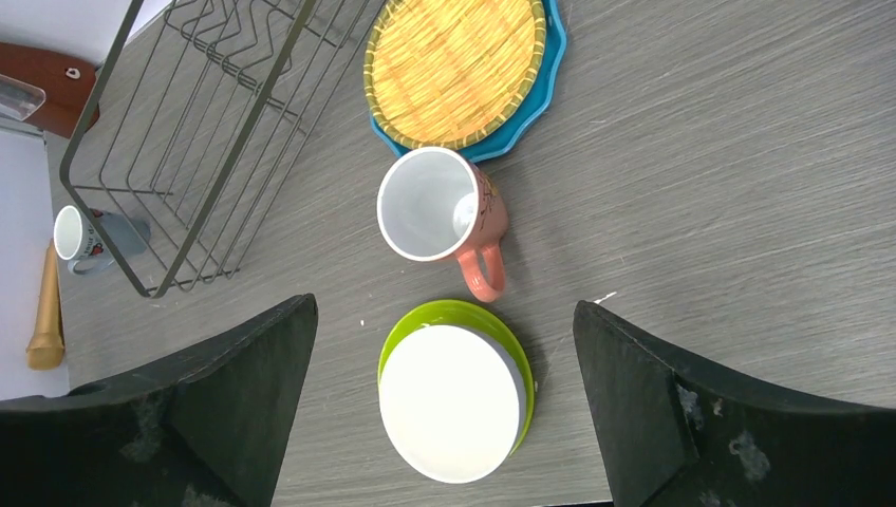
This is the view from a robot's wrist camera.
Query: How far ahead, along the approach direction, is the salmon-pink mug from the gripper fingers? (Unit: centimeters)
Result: 20.1
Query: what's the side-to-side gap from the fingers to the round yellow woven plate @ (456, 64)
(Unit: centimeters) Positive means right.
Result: 0.8
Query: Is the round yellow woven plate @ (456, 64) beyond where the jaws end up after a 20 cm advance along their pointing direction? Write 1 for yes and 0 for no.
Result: 1
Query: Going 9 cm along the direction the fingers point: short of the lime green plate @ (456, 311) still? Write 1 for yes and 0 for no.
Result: 1
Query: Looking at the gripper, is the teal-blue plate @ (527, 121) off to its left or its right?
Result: right
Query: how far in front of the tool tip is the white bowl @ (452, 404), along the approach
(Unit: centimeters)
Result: 5.0
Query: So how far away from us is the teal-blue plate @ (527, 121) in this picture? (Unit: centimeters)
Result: 37.2
